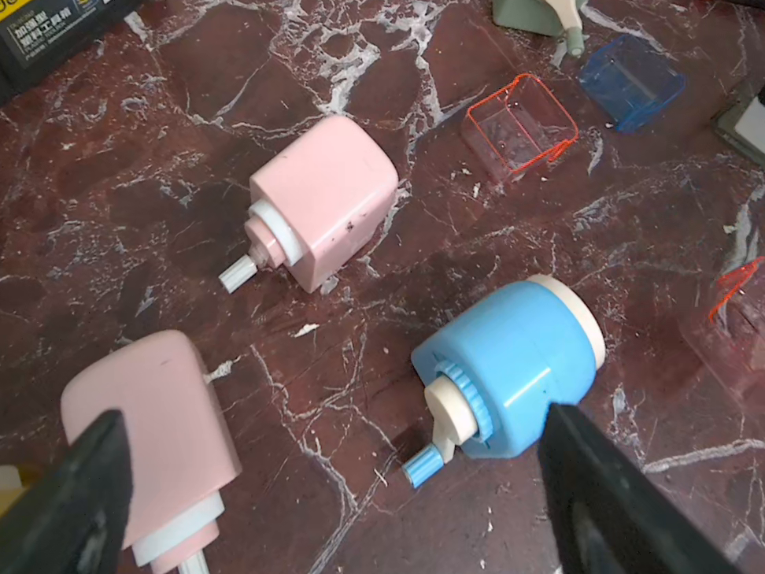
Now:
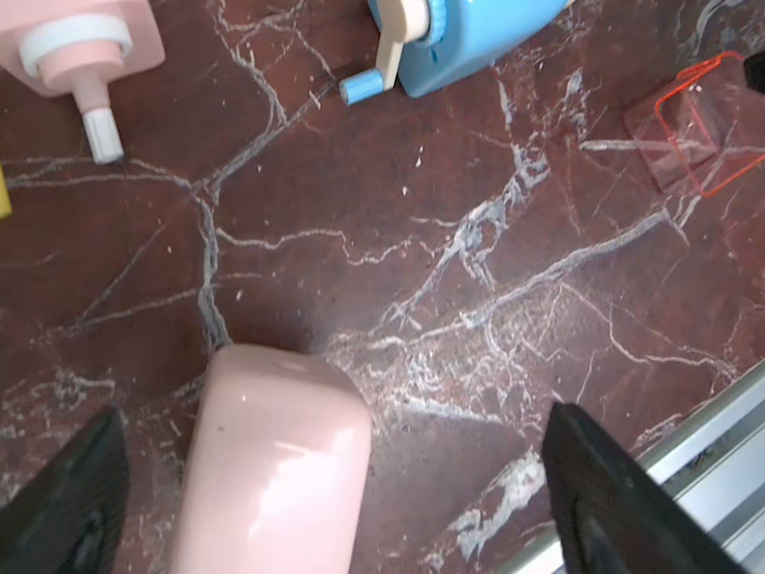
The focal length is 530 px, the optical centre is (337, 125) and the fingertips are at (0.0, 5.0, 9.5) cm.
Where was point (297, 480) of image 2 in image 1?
out of view
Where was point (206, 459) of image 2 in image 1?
out of view
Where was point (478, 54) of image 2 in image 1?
[528, 446]
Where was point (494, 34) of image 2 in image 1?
[536, 430]
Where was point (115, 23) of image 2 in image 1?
[213, 501]
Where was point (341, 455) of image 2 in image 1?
out of view
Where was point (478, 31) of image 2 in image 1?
[522, 429]
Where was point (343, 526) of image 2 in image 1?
out of view
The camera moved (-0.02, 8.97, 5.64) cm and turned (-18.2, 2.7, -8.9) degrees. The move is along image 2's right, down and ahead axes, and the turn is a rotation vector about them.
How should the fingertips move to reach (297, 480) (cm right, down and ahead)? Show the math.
Match in image 1: out of view, so can't triangulate
Estimated depth ≈ 15.6 cm
Right of the camera ≈ -1.2 cm
Down from the camera ≈ 9.8 cm
Offset = (right, down, depth) - fingertips = (-1.2, 9.8, 15.6) - (0.0, 5.0, 9.5) = (-1.2, 4.8, 6.1) cm
Is that point where the fingertips would close? no
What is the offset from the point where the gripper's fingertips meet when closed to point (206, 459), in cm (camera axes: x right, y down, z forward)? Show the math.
Match in image 1: out of view, so can't triangulate
Estimated depth ≈ 15.4 cm
Right of the camera ≈ -3.8 cm
Down from the camera ≈ 9.1 cm
Offset = (right, down, depth) - fingertips = (-3.8, 9.1, 15.4) - (0.0, 5.0, 9.5) = (-3.8, 4.1, 5.9) cm
Is that point where the fingertips would close? no
